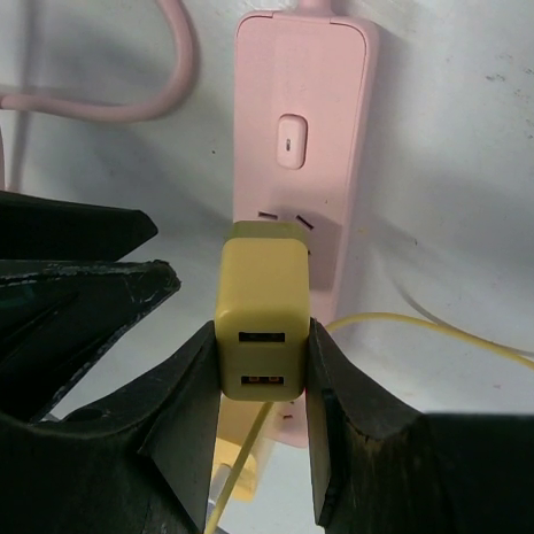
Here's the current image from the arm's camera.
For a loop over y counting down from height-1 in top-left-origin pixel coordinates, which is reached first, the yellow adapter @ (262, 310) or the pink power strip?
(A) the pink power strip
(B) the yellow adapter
B
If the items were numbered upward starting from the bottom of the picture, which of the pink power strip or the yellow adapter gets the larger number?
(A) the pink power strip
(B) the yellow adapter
A
